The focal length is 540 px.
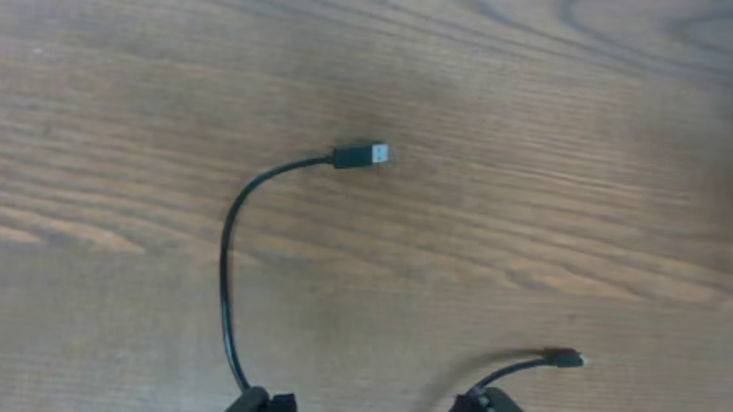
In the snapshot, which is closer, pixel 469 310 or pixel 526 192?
pixel 469 310

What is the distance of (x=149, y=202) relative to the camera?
35.1 cm

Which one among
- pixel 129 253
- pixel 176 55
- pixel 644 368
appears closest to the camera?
pixel 129 253

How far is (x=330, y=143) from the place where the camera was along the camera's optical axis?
0.39 meters

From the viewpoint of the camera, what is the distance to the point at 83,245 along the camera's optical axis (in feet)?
1.10

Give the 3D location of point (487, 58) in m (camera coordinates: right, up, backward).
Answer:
(0.096, 0.116, -0.429)

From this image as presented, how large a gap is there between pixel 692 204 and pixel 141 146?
0.41 m

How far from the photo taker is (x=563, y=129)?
1.371ft

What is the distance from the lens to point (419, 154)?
0.39 m

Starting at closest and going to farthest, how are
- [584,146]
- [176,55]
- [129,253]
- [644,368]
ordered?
1. [129,253]
2. [644,368]
3. [176,55]
4. [584,146]

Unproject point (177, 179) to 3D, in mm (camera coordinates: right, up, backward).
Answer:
(-125, 17, -359)

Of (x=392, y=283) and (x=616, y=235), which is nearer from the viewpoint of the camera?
(x=392, y=283)

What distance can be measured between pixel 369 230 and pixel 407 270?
0.04 metres

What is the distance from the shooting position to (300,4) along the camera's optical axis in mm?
420

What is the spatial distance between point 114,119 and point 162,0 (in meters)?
0.10

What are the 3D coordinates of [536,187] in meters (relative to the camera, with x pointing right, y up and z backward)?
(0.127, 0.013, -0.398)

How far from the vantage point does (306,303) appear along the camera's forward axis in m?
0.34

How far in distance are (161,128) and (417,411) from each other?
253 mm

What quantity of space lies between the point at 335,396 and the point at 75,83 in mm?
273

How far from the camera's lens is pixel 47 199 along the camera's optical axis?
1.125ft

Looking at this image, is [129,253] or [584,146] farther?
[584,146]

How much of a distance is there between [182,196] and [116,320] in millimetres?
88

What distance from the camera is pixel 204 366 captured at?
12.72 inches
